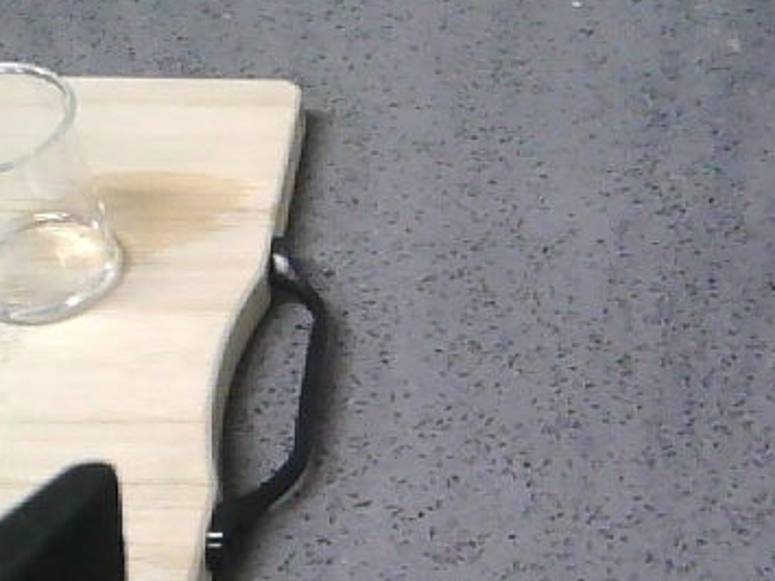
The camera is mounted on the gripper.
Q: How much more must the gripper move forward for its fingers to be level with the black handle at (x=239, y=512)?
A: About 137 mm
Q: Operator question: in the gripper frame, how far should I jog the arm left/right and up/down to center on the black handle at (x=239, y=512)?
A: Left 64 mm, down 91 mm
